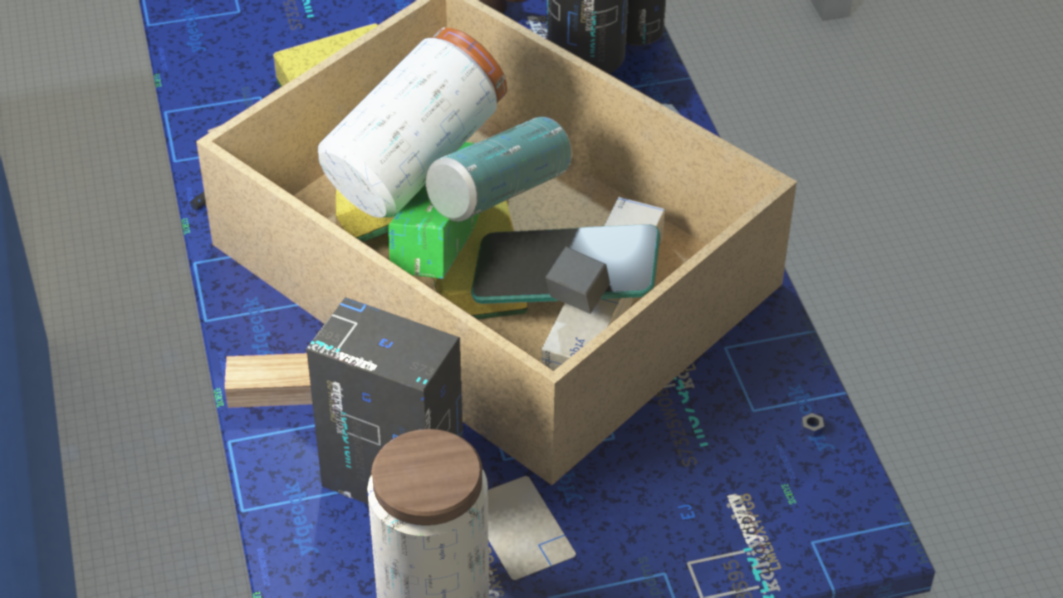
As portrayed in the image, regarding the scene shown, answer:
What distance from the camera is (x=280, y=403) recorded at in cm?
155.4

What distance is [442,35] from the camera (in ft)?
5.21

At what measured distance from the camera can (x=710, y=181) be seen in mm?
1635

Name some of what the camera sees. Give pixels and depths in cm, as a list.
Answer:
- box (378, 389): 137.8 cm
- can (498, 169): 154.5 cm

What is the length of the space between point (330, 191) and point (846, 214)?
1.43 m

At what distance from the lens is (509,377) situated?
1.46m

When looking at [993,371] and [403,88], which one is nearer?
[403,88]

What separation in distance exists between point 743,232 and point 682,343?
0.337 feet

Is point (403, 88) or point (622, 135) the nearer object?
point (403, 88)

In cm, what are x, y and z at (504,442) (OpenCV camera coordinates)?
(-2.1, 11.4, 151.7)

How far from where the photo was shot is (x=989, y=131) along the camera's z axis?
3130 millimetres

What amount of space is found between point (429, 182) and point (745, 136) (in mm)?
1637

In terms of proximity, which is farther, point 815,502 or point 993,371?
point 993,371

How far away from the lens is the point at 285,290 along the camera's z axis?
1.64 meters

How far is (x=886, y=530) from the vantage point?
4.832ft

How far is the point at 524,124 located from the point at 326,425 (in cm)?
33.0

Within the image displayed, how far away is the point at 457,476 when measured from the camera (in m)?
1.31

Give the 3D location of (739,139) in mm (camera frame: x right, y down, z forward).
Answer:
(338, -260, 3112)
